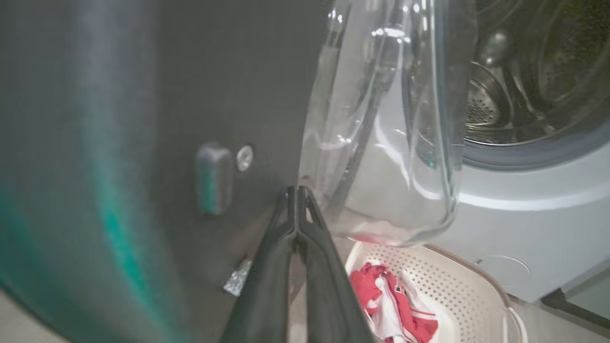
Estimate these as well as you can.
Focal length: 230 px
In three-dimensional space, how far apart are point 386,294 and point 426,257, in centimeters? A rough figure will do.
12 cm
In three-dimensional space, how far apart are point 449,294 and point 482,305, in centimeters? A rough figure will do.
7 cm
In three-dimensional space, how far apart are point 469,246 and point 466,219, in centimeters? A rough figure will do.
9 cm
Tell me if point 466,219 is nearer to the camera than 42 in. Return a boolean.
true
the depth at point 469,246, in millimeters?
532 mm
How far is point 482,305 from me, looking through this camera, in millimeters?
449 mm
